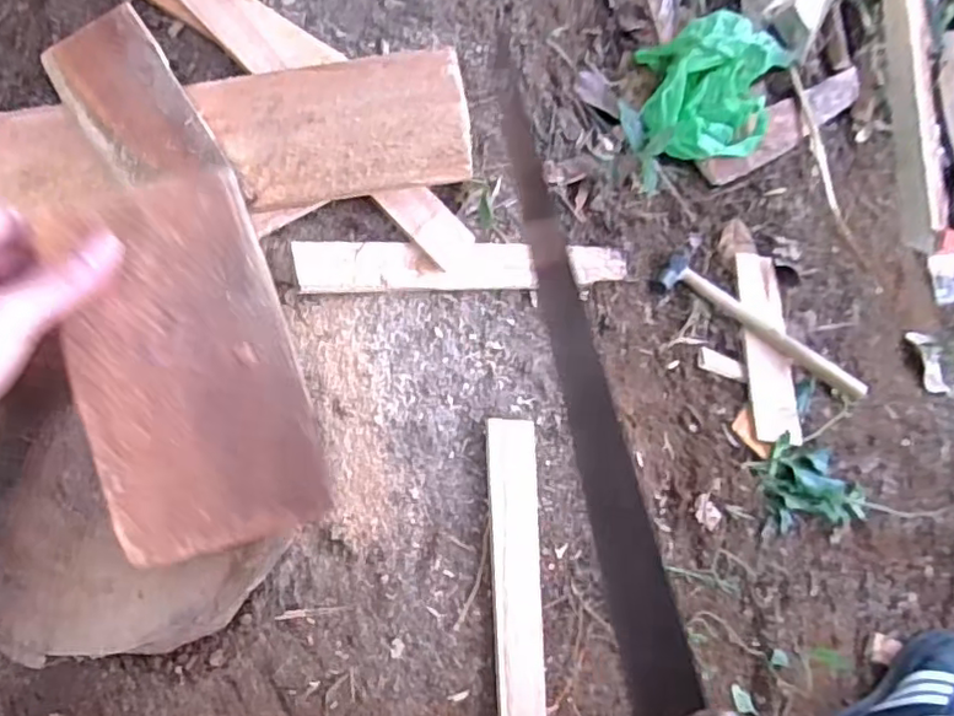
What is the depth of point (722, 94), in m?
0.70
